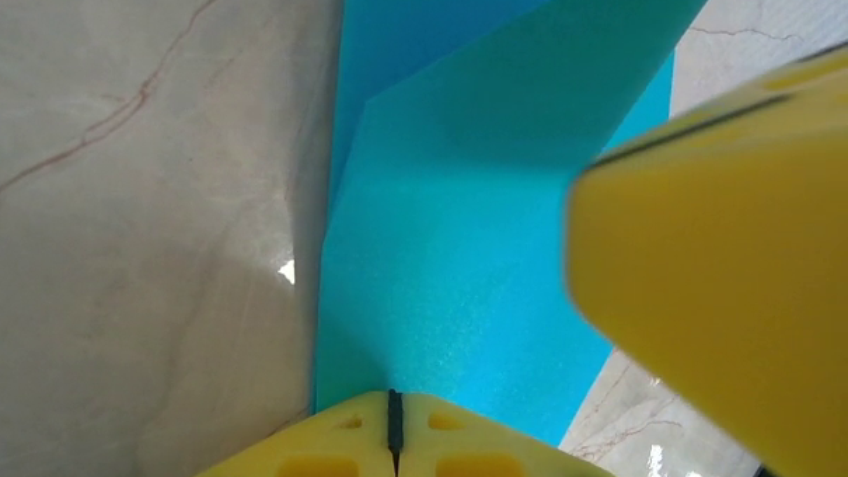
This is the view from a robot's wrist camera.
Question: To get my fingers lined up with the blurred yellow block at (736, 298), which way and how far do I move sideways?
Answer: right by 2.6 cm

